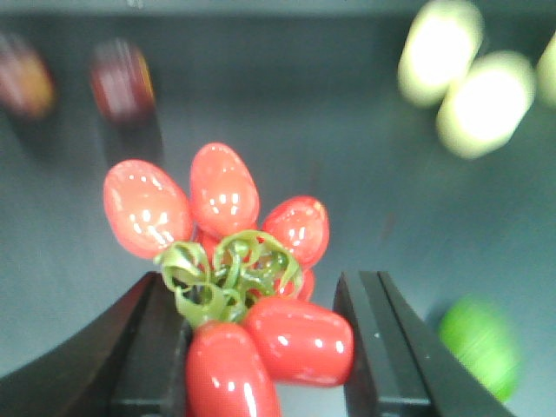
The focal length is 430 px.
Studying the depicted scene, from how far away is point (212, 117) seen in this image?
1.767ft

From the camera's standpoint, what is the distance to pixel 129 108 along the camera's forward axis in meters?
0.47

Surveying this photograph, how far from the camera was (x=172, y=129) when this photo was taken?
52.0 cm

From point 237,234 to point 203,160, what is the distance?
0.96 inches

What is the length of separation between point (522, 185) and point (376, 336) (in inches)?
21.01

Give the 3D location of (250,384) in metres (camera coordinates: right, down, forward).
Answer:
(-0.003, 0.034, 0.075)

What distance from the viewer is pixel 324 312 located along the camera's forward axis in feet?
0.29

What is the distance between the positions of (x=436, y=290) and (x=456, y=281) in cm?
2.7

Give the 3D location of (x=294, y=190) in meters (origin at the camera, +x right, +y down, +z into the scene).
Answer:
(0.031, 0.002, 0.491)

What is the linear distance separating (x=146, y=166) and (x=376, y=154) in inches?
17.89

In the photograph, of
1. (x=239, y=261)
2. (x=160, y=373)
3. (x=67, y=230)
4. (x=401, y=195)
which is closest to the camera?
(x=160, y=373)

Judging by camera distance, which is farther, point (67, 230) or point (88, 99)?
point (88, 99)

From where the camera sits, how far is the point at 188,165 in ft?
1.62

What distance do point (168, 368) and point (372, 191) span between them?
17.75 inches

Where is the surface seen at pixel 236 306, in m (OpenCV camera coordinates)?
(-0.007, 0.025, 0.092)

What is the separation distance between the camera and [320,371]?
3.37 inches

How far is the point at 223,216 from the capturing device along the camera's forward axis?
103 mm

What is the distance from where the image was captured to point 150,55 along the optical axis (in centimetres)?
55.9

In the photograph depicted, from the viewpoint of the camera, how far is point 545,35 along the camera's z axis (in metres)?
0.64

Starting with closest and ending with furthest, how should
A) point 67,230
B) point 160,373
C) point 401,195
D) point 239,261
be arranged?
point 160,373 < point 239,261 < point 67,230 < point 401,195

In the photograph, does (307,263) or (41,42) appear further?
(41,42)

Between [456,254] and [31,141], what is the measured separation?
0.49 m

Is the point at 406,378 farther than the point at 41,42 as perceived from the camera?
No
